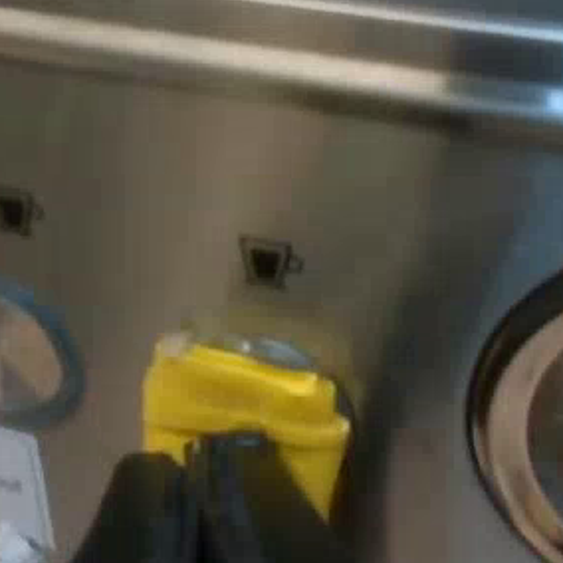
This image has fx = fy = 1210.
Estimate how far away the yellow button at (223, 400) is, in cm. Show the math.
Real size ≈ 2.3 cm
Edge pixels: (145, 371), (347, 448)
Apparent size = √((347 - 145)² + (448 - 371)²) = 216 px
Distance from the camera = focal length × real size / apparent size = 1210 × 2.3 / 216 = 12.9 cm
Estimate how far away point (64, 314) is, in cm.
13.6
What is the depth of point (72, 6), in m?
0.115
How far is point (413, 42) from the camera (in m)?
0.106
